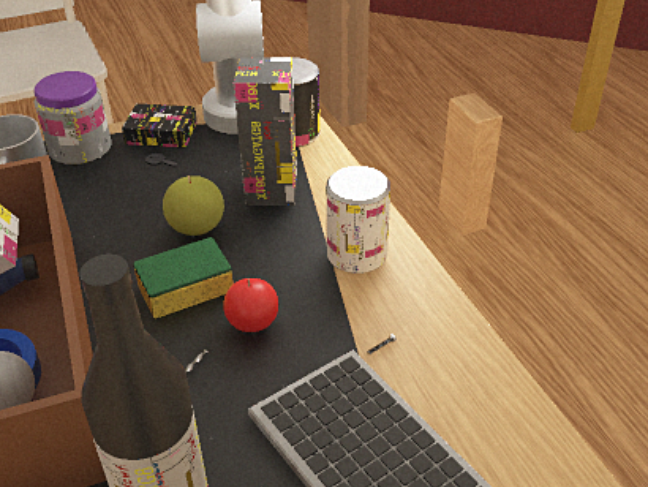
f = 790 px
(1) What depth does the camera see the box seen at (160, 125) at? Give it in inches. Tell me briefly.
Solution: About 45 inches.
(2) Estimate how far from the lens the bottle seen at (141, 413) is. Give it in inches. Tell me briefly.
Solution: Somewhere near 22 inches.
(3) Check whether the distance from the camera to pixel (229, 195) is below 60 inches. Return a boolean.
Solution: true
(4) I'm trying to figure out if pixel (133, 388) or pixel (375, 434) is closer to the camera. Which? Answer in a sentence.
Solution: Pixel (133, 388) is closest.
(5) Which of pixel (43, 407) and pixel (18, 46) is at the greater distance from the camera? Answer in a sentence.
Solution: That's pixel (18, 46).
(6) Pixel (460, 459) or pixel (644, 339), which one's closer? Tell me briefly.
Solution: Going with pixel (460, 459).
